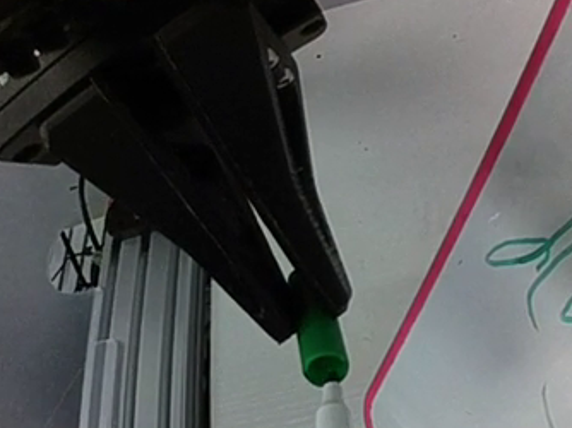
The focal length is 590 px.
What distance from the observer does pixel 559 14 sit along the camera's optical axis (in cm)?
17.0

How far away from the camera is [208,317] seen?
422mm

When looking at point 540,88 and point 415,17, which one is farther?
point 415,17

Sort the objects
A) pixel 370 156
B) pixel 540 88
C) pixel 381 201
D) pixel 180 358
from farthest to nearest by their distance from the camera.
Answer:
pixel 370 156 > pixel 381 201 > pixel 180 358 > pixel 540 88

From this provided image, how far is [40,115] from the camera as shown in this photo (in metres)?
0.126

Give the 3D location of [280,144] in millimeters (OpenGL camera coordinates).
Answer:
(-1, 15, -128)

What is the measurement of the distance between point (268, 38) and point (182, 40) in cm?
2.4

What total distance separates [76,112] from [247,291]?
57mm

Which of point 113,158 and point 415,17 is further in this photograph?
point 415,17

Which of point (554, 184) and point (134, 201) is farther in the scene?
point (554, 184)

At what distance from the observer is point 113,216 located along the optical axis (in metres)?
0.496

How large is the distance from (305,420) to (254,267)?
24.1 centimetres

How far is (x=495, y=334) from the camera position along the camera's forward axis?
0.214m

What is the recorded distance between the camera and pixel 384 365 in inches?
10.98

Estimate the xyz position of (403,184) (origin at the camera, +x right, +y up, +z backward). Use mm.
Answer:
(86, 23, -430)

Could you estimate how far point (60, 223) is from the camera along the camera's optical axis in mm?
534

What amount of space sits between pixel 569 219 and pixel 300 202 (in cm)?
10.1

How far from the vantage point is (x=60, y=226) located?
20.93 inches

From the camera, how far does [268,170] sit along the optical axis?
0.425 feet

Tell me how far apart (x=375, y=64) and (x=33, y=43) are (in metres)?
0.466

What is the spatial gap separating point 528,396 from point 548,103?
0.354ft

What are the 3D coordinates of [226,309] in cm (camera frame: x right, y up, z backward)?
(-4.3, -6.8, -41.9)

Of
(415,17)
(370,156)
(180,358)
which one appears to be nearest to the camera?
(180,358)
